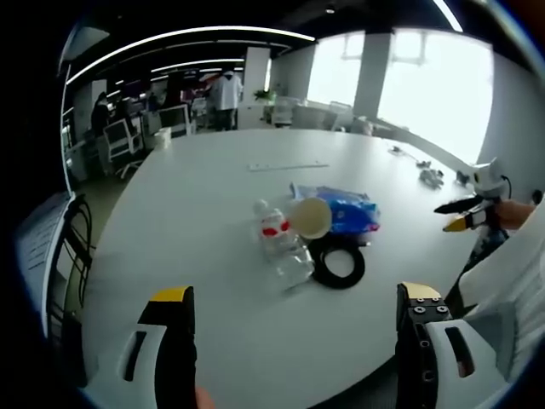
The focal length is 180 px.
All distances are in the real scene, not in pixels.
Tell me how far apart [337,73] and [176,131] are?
3.226 metres

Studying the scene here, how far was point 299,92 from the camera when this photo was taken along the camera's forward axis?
4.161 m

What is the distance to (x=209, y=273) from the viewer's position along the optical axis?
257 mm

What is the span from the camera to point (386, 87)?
203.3 cm

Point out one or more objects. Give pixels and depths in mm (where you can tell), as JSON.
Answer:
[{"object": "large white table", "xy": [213, 247], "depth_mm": 300}, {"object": "clear bottle", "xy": [277, 239]}, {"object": "blue packet", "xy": [349, 211], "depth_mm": 371}, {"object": "paper cup", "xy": [310, 217], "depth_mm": 295}, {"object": "long white strip", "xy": [288, 166], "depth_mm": 608}, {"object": "black ring", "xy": [338, 266]}]

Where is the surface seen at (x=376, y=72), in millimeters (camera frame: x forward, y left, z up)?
(2043, -1403, 2235)

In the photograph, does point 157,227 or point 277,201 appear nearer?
point 157,227

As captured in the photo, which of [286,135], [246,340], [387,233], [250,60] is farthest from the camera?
[250,60]

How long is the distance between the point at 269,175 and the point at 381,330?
48.9cm

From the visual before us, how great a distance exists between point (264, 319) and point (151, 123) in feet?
12.983

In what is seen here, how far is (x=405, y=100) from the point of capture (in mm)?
1846

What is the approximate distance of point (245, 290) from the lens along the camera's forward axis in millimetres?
245

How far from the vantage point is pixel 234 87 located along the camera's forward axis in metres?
2.156

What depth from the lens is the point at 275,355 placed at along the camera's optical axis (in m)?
0.171

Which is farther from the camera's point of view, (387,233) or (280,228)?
(387,233)

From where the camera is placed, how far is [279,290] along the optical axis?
0.824ft

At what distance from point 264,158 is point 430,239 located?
1.991 ft

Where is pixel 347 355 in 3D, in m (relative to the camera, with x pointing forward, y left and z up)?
(0.173, -0.075, -0.191)
